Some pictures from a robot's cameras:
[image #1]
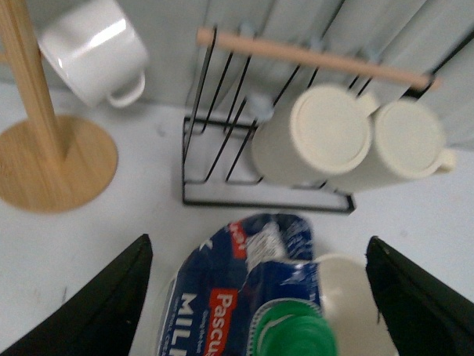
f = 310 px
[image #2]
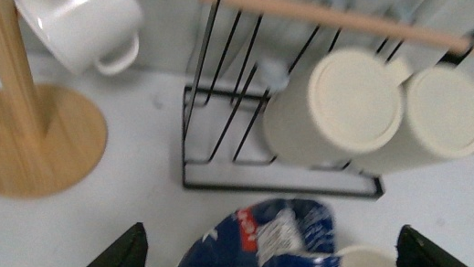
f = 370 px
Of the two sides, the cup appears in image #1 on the left.
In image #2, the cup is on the left.
